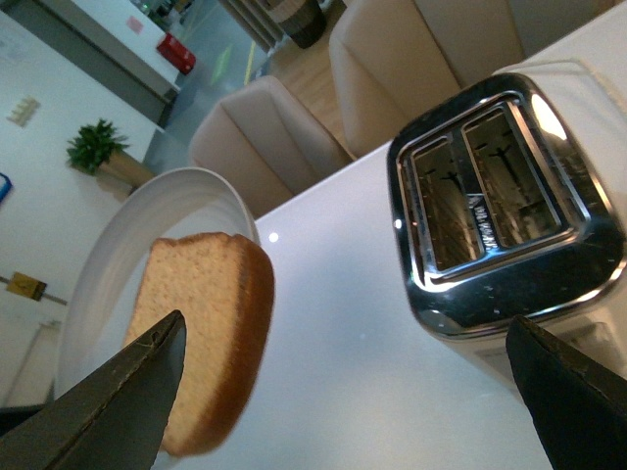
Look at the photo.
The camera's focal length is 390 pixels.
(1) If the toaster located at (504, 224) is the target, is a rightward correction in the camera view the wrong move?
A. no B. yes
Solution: A.
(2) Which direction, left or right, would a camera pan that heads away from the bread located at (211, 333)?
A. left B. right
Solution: B.
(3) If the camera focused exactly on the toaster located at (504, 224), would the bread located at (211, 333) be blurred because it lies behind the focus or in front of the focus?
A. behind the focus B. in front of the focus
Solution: B.
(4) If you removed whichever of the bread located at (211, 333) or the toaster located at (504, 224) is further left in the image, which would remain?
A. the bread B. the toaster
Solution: B.
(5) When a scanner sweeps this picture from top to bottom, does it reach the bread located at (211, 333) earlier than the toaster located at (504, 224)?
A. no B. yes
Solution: A.
